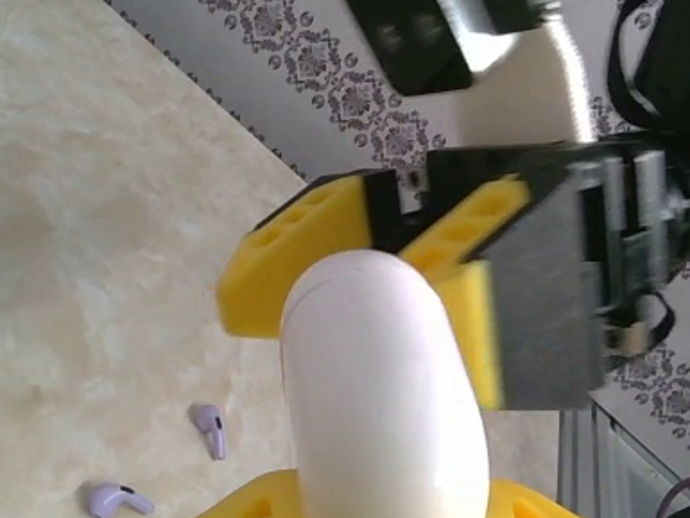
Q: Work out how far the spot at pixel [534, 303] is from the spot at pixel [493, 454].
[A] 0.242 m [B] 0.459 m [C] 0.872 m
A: B
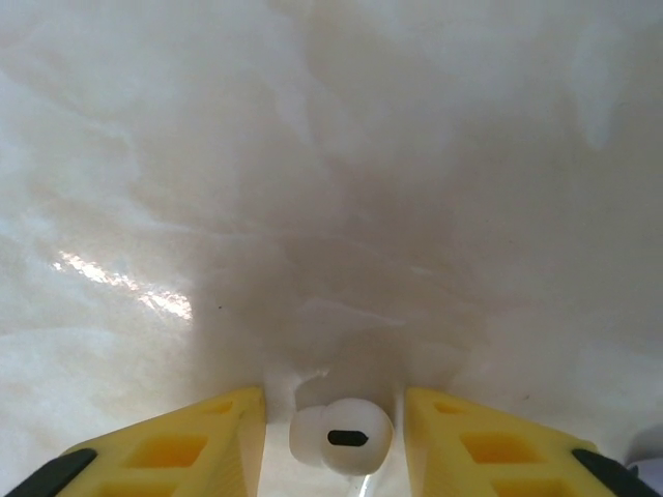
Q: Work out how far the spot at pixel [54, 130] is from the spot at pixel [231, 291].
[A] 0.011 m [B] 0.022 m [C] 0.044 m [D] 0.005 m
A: C
